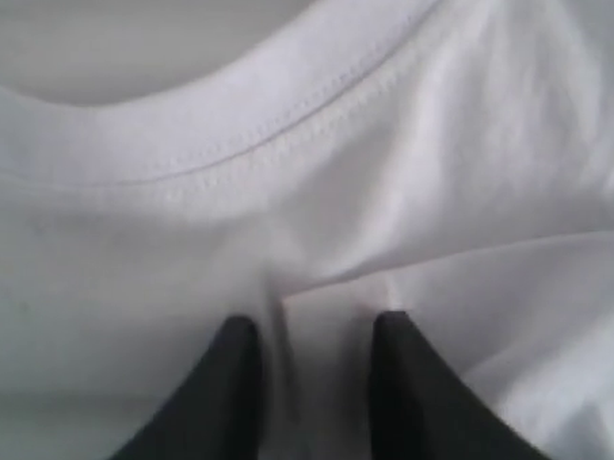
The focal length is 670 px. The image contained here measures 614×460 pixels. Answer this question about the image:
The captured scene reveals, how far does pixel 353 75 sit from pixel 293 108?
0.49 inches

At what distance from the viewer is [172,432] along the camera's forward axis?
0.268ft

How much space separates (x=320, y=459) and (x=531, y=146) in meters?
0.068

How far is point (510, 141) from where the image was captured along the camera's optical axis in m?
0.124

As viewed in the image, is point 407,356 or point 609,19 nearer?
point 407,356

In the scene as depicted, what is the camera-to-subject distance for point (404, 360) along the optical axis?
98 mm

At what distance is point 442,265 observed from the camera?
0.411 feet

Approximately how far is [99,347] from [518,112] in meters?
0.087

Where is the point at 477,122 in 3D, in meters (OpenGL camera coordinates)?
(0.032, 0.020, -0.123)

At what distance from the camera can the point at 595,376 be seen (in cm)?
12.7

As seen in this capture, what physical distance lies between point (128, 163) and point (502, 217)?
0.227 feet

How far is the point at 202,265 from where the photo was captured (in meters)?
0.121

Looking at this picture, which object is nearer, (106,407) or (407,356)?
(407,356)

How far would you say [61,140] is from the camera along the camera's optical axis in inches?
4.36

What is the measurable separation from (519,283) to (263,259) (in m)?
0.049

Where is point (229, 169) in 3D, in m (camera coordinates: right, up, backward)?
(-0.014, 0.011, -0.119)

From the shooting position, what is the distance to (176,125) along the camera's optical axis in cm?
11.2

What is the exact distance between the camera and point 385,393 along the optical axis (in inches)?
4.01

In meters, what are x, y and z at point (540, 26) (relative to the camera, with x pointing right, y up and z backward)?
(0.043, 0.038, -0.123)

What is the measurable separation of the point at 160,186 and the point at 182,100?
0.65 inches

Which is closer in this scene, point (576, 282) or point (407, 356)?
point (407, 356)
